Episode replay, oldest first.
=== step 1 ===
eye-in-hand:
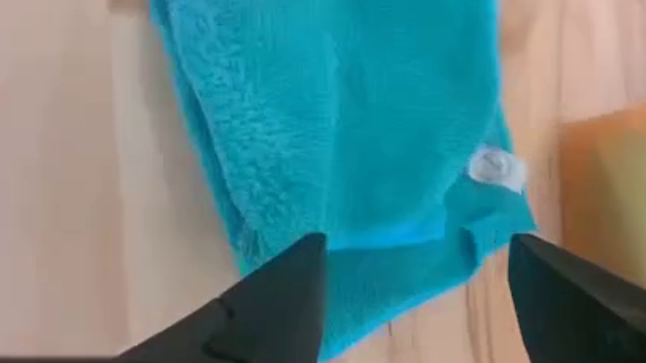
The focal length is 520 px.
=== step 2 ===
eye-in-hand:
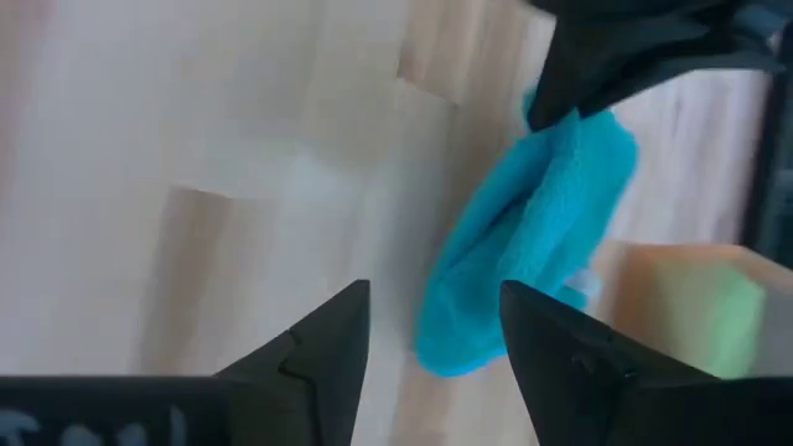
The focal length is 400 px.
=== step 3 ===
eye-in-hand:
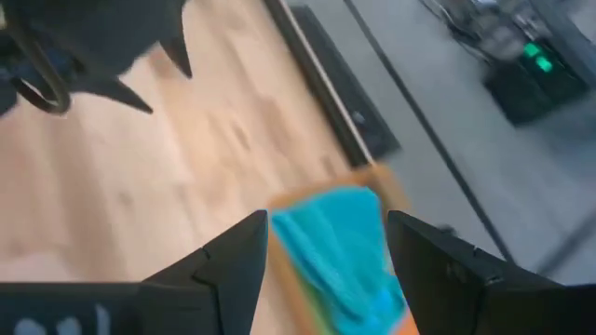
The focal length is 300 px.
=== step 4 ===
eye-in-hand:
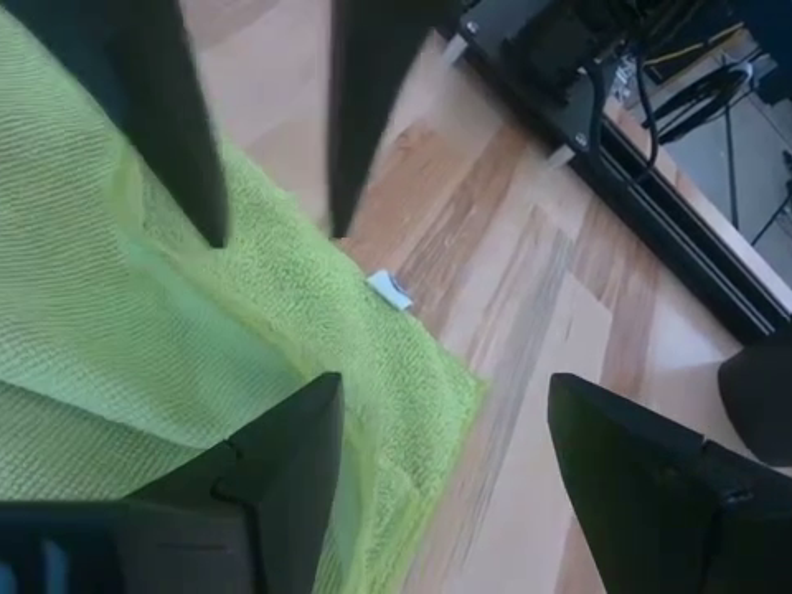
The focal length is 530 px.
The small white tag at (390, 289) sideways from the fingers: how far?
1.4 cm to the left

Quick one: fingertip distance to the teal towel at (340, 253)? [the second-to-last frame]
22.5 cm

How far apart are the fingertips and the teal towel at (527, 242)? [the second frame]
6.2 cm

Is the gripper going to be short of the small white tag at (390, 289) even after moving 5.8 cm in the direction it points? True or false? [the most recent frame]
True

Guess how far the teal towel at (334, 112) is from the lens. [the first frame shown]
21.3 cm

